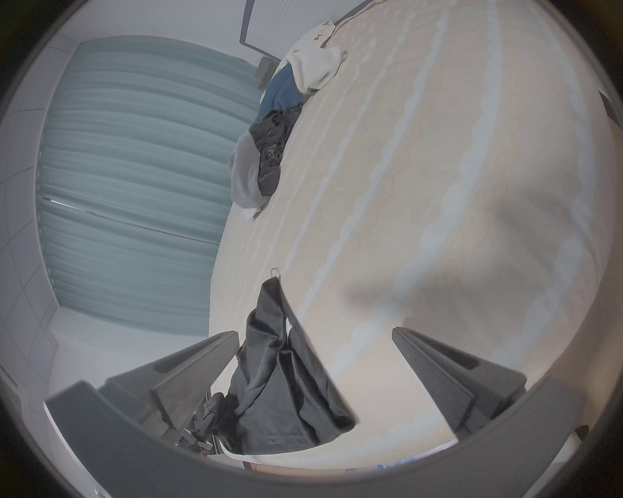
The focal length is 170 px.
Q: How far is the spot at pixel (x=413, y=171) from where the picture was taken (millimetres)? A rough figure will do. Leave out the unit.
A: 110
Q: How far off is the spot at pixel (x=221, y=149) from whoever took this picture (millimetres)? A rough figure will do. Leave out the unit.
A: 1214
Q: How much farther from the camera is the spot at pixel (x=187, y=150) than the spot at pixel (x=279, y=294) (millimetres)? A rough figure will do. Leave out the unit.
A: 846
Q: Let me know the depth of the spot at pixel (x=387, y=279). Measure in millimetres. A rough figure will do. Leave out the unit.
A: 113
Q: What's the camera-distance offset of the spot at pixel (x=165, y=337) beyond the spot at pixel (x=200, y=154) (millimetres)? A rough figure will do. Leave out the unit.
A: 625
